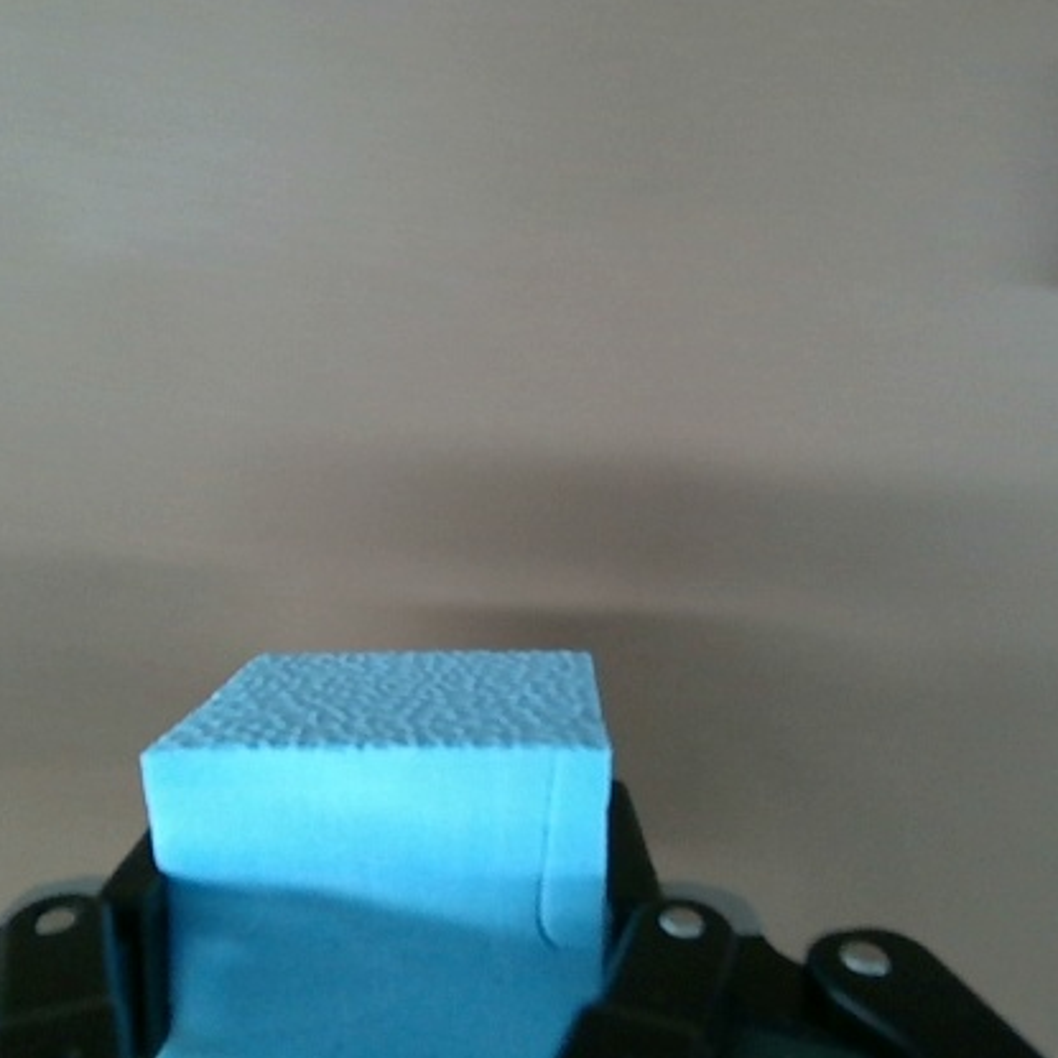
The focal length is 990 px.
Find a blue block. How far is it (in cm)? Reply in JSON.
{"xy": [381, 822], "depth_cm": 12.3}
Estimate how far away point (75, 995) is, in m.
0.101
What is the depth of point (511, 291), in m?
0.268
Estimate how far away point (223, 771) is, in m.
0.123
